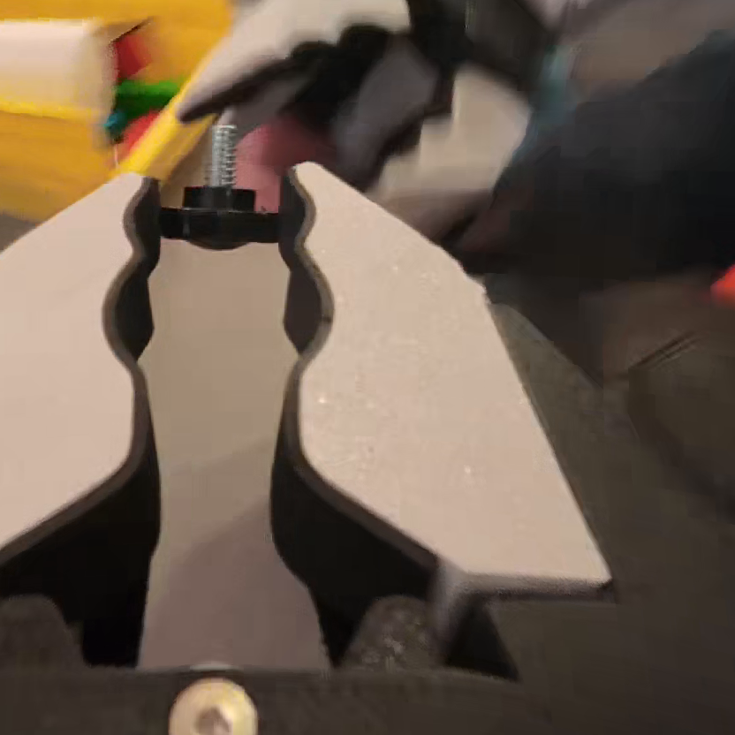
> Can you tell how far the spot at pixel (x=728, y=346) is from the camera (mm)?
328
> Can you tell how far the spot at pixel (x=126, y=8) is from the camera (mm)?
506
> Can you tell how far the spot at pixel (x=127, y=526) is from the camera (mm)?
72
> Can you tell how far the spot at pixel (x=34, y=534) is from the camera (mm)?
64
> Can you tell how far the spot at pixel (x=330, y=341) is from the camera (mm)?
89
